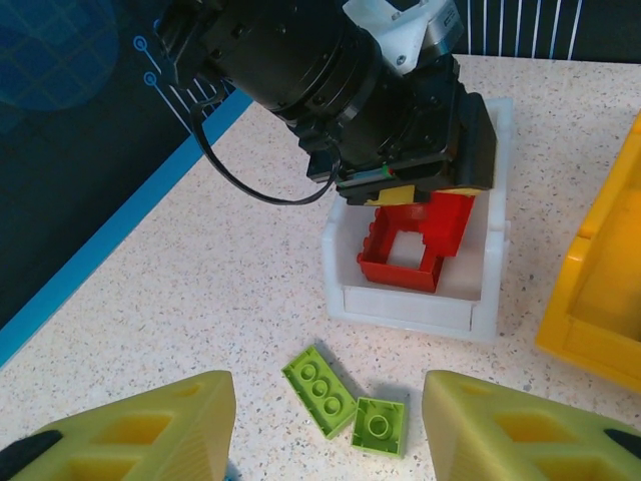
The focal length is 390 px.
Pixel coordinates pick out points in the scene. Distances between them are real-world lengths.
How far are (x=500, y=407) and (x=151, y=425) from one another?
63 mm

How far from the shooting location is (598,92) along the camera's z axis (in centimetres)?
37.8

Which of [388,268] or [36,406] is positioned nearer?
[388,268]

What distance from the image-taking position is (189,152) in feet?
1.872

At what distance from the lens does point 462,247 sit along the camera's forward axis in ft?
1.079

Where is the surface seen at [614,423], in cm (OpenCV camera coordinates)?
(4.9, 3.0, 6.5)

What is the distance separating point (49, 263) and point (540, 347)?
0.565 m

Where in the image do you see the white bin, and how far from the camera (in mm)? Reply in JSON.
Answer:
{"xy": [482, 300], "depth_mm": 247}

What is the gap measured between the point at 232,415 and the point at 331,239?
0.651ft

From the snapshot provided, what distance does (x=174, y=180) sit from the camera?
1.771ft

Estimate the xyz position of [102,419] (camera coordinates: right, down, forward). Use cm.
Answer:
(-3.8, 3.0, 6.7)

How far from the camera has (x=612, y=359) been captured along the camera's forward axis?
0.216 metres

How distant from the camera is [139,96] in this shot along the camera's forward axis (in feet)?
1.739

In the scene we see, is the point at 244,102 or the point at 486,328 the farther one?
the point at 244,102

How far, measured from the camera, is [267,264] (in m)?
0.391

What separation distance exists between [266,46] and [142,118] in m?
0.463

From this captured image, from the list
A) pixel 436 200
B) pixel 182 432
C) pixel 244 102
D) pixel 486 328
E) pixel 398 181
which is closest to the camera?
pixel 182 432

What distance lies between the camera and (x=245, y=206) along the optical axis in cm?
45.1
